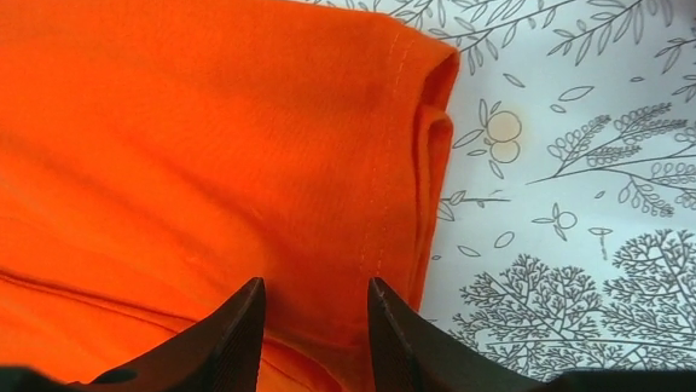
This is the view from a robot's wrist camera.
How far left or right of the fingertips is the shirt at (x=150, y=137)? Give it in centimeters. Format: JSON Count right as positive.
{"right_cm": -6}

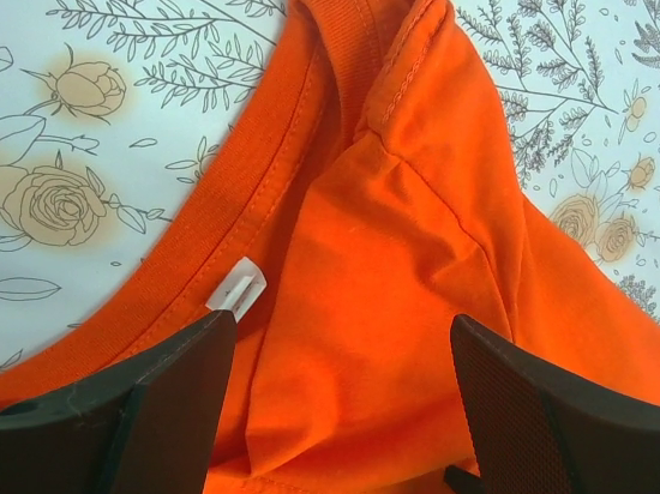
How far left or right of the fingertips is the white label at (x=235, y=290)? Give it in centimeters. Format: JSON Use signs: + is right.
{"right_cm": -4}

